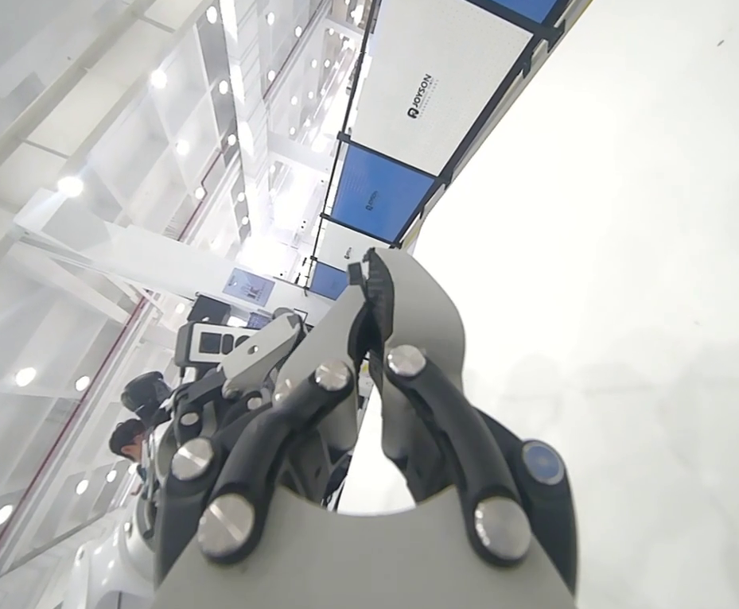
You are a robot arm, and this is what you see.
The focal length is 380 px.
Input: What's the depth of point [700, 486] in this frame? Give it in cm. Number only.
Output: 12.9
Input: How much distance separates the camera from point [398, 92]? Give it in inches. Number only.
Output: 97.4
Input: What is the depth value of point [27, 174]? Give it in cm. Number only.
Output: 480.6
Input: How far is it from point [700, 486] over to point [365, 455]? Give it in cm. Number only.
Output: 45.3
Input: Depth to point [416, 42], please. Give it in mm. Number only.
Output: 2151
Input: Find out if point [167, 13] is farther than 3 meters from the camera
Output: yes
